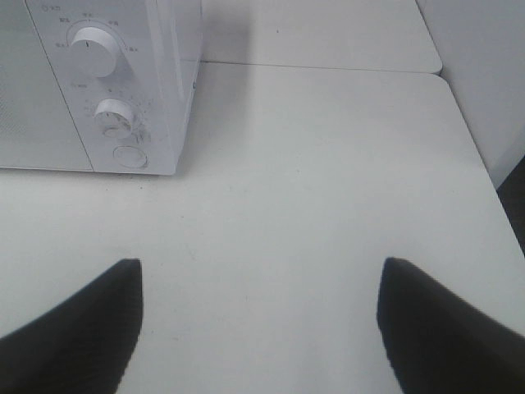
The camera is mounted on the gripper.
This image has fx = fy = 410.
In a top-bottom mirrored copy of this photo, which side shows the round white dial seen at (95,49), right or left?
left
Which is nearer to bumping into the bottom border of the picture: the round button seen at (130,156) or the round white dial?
the round button
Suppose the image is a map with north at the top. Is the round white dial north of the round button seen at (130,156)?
yes
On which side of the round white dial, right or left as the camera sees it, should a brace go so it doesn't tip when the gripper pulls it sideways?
right
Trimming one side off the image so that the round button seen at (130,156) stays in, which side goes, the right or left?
right
